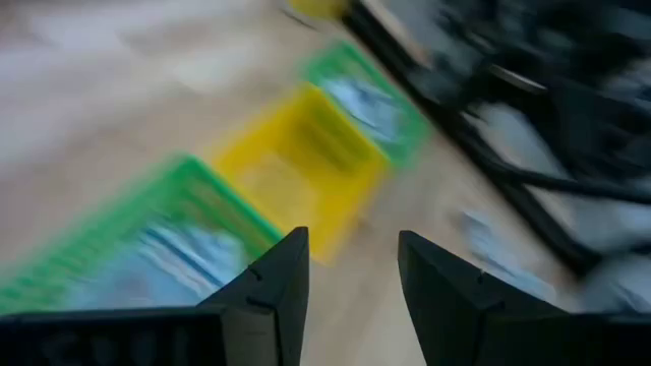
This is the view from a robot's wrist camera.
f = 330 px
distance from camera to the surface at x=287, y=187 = 320 mm
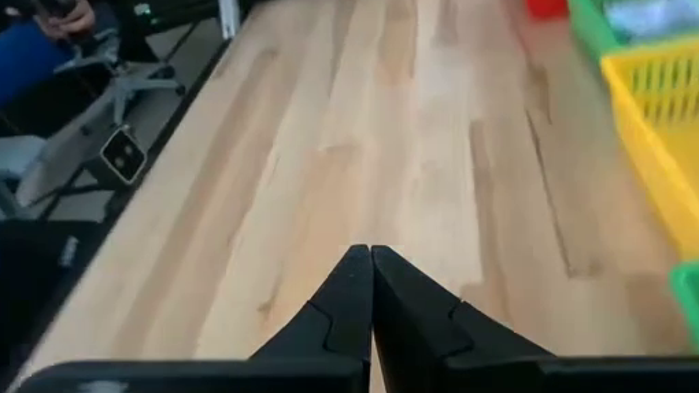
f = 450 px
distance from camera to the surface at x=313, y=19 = 617 mm
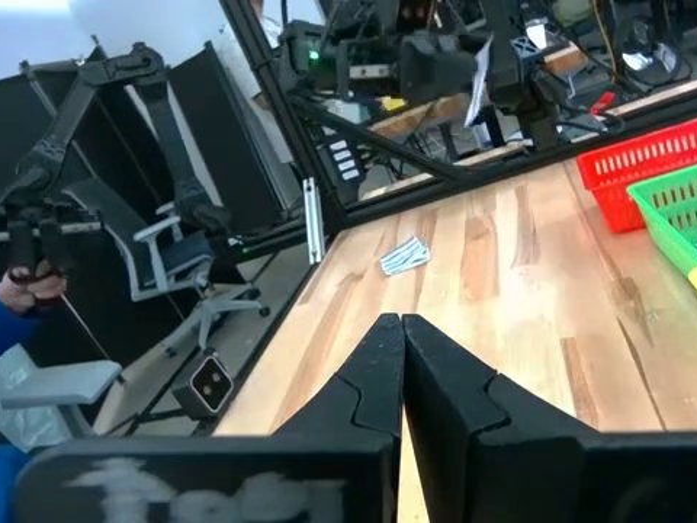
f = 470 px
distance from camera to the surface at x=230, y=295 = 3305 mm
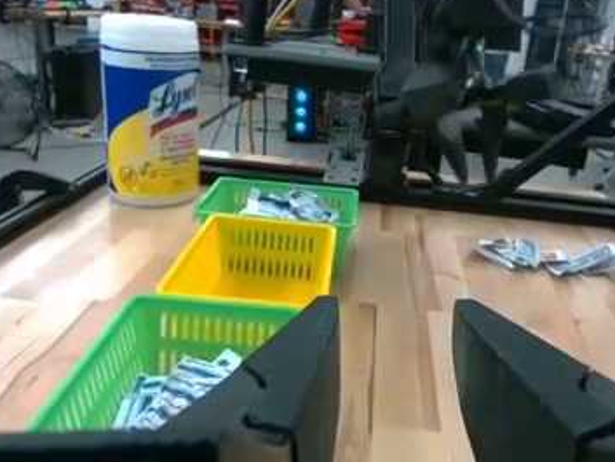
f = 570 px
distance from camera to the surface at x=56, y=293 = 499 mm
